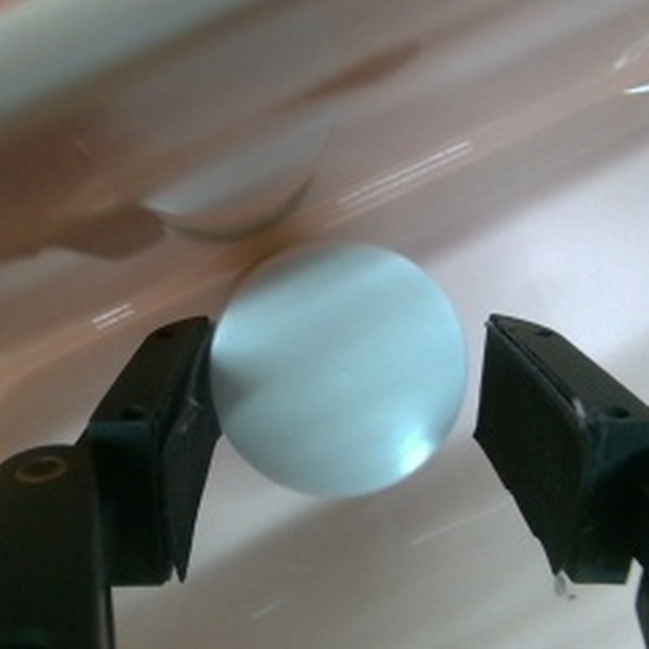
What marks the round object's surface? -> It is smooth and glossy, with a bright highlight near its lower right edge.
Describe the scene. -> A smooth, pale blue-grey round object sits between two black gripper jaws. It rests on a whitish surface, next to a glossy, brownish-pink area with reflections. Soft shadows fall across the pale surface.
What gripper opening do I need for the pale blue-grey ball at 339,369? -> roughly 0.039 meters
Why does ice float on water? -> Ice floats because it is less dense than liquid water.
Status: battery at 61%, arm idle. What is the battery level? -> 61%
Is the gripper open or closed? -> It is open.
